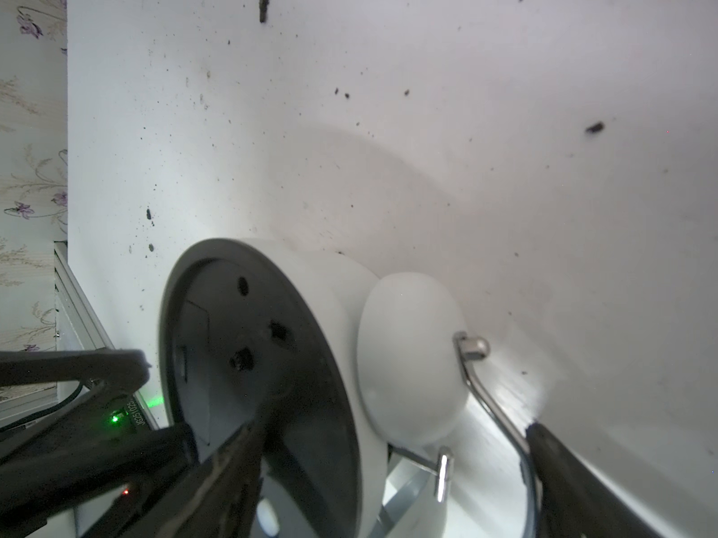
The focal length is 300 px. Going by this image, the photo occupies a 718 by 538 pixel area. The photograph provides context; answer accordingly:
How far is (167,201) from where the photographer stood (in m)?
0.235

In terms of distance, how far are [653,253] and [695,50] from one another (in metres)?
0.045

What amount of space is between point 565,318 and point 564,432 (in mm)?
35

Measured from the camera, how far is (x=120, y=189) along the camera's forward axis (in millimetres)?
286

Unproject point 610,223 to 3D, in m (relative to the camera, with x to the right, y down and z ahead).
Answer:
(0.069, -0.012, 0.076)

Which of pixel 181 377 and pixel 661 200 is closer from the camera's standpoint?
pixel 661 200

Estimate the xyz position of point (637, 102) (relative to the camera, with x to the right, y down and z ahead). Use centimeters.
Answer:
(7.1, -4.0, 7.0)

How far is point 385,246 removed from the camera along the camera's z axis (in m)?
0.122

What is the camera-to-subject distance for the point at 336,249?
13.8 cm

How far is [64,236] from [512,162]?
24.71 inches

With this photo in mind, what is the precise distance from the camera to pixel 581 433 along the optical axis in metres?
0.087

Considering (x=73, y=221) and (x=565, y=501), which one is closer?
(x=565, y=501)

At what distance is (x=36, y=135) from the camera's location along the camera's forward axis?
0.422 metres

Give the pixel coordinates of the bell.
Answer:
[409,362]

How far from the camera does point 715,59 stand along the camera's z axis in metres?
0.061

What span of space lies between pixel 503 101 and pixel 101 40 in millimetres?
341

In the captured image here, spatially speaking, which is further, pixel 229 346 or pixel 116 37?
pixel 116 37

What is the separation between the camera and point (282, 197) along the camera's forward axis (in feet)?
0.513
